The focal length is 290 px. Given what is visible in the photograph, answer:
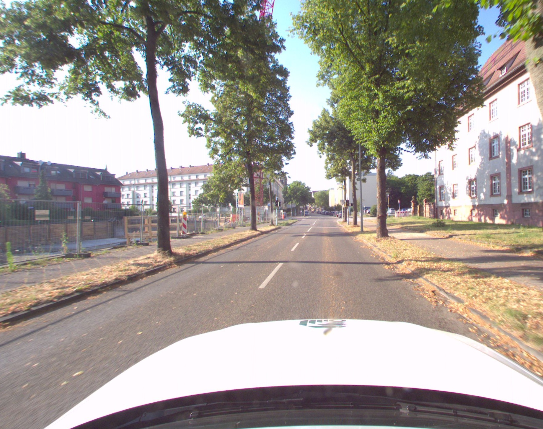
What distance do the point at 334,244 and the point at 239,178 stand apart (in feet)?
33.8

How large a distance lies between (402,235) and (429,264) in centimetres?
933

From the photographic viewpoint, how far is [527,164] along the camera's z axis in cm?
1823

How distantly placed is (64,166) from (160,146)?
79.7 meters

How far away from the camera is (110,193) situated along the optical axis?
7884 cm

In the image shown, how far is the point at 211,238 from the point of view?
713 inches

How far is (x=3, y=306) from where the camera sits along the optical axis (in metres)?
5.65

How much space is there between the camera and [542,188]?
16.9 meters

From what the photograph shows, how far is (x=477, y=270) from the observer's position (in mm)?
5903

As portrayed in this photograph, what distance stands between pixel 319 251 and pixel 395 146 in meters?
7.60

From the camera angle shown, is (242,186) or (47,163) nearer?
(242,186)

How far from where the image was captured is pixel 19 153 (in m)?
69.1

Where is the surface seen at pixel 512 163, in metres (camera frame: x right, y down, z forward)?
(19.15, -3.98, 19.82)

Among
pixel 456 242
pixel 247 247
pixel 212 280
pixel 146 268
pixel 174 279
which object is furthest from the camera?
pixel 247 247

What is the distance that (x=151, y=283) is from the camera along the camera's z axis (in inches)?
289

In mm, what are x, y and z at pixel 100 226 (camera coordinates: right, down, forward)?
(-32207, 2174, 62112)

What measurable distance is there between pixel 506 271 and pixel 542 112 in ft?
14.0

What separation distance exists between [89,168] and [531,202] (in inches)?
3590

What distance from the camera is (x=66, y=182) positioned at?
2833 inches

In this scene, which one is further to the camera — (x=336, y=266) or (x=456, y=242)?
(x=456, y=242)

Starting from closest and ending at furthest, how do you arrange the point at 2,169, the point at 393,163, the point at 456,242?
1. the point at 456,242
2. the point at 393,163
3. the point at 2,169

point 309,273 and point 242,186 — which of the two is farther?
point 242,186

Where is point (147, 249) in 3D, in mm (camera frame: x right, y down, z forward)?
(-5006, 1465, 13062)
